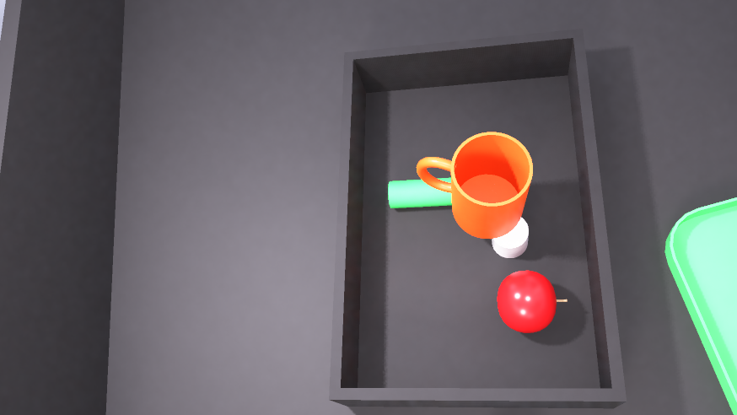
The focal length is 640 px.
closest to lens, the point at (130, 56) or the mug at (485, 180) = mug at (485, 180)
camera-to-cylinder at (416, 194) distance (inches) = 27.5
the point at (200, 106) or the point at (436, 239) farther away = point at (200, 106)
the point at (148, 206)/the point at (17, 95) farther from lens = point at (148, 206)
